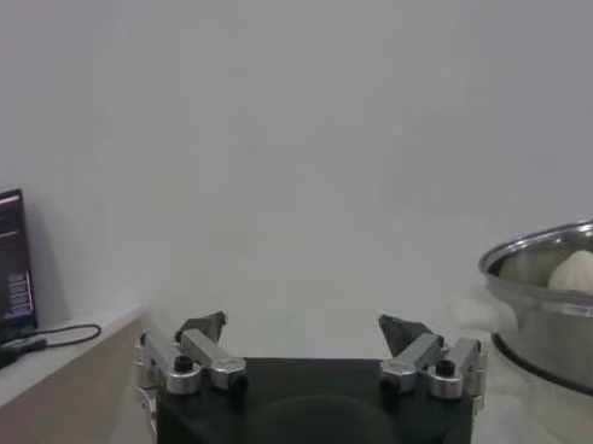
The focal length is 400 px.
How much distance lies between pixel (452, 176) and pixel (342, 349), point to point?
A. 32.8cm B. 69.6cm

A.

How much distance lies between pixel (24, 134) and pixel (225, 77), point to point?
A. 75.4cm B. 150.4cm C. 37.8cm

C.

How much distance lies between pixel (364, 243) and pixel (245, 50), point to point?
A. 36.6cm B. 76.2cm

A.

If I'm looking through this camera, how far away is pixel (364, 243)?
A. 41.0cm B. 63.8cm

B.

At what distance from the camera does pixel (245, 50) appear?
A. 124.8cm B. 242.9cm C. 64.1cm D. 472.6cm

C.

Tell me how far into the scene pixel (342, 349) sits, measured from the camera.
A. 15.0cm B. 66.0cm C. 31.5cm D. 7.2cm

B.

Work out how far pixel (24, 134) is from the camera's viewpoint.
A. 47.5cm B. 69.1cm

B.

